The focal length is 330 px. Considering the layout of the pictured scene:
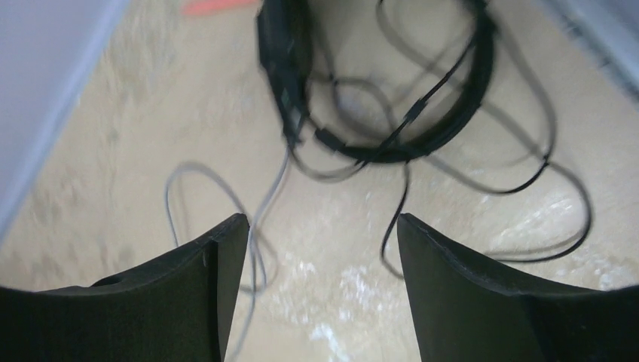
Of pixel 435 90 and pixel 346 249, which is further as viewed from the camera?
pixel 346 249

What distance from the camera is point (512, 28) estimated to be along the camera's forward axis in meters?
0.248

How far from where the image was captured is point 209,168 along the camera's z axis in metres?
0.370

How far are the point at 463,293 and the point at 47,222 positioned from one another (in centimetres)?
61.8

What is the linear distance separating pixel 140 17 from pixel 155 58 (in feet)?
0.150

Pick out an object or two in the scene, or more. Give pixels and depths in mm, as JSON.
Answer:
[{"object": "thin black headset", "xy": [414, 111], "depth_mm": 281}]

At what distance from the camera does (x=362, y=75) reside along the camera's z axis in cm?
29.2

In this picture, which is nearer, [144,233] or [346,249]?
[346,249]

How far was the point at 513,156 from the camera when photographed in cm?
26.7

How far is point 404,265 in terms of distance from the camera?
14.0 centimetres

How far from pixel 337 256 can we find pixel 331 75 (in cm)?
17.9

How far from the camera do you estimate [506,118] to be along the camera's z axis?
0.262 metres

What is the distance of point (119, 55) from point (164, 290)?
1.336 feet

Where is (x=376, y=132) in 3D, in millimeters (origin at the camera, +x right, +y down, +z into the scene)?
(46, -49, 299)

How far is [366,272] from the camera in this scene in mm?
334

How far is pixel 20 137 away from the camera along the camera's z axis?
1.419 ft

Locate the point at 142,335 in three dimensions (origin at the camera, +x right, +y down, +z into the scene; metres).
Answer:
(-0.036, 0.030, 0.064)
